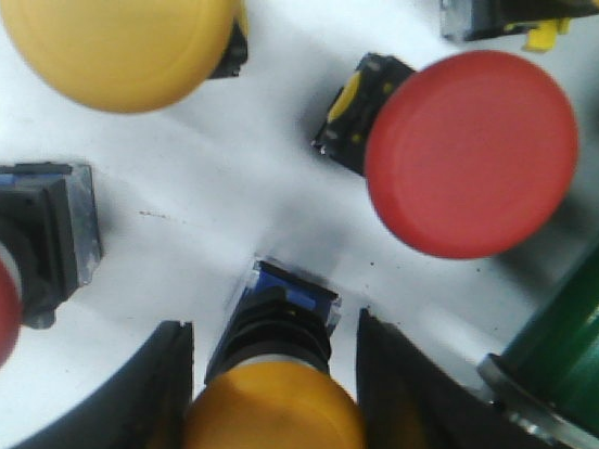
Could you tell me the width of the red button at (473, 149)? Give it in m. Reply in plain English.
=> A grasp on the red button at (473, 149) requires a jaw opening of about 0.038 m.
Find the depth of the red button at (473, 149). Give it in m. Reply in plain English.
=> The range from the camera to the red button at (473, 149) is 0.095 m.
